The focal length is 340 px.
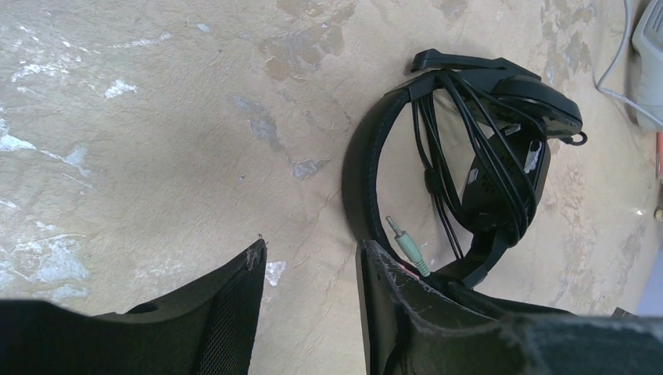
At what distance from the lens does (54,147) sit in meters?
0.150

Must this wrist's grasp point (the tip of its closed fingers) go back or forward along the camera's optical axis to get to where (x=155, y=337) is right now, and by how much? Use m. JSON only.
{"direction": "back", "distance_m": 0.095}

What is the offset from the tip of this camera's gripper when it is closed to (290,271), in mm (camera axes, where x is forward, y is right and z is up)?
(78, -23, -29)

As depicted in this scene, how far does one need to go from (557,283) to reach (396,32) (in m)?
0.407

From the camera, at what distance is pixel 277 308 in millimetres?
225

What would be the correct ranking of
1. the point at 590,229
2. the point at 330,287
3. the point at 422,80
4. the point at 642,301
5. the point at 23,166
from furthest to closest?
the point at 642,301 > the point at 590,229 > the point at 330,287 > the point at 422,80 > the point at 23,166

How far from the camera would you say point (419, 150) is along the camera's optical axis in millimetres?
267

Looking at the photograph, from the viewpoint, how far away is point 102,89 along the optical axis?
0.509 ft

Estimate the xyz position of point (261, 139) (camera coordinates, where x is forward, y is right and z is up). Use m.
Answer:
(0.199, -0.045, 0.030)

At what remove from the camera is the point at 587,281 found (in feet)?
1.637

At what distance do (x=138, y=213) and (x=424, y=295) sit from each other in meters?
0.151

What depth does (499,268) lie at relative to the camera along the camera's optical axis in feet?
1.188

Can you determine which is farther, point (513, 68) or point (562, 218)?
point (562, 218)

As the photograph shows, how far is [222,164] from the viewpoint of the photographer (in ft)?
0.623

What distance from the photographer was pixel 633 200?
1.766 feet

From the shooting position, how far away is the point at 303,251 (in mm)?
228

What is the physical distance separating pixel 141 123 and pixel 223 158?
4.4cm

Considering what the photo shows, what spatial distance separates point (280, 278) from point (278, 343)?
48mm

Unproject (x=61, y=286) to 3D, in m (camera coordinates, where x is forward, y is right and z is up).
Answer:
(0.160, -0.133, -0.046)

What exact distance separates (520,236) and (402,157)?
105 millimetres

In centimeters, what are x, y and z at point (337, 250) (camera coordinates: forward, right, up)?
(24.3, 0.1, -4.3)

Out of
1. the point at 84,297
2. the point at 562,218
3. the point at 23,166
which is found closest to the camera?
the point at 23,166

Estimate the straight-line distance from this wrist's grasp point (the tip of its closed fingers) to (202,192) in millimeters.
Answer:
81

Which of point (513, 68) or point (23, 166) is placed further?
point (513, 68)

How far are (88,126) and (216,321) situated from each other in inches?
5.11

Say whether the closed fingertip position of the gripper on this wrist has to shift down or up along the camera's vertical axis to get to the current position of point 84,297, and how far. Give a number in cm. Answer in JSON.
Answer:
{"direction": "down", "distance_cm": 2.8}
